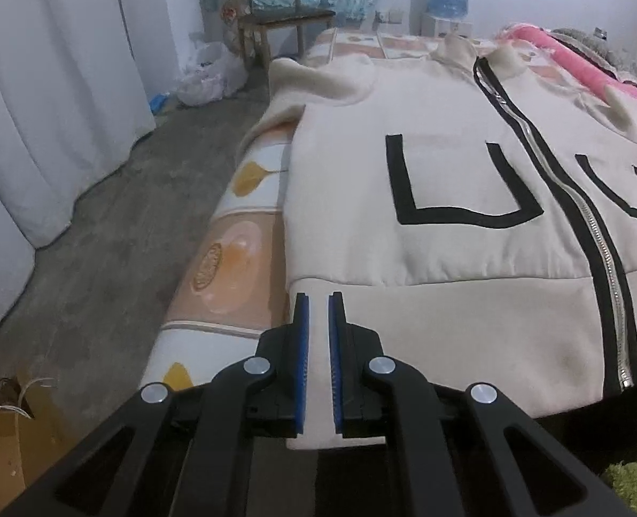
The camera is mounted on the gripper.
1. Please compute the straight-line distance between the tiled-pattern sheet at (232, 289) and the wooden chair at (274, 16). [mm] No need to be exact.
Roughly 1574 mm.
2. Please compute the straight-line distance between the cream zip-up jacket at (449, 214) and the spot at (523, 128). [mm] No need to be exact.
Roughly 203 mm.
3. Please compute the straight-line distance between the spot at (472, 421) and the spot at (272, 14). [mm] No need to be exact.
Roughly 1778 mm.
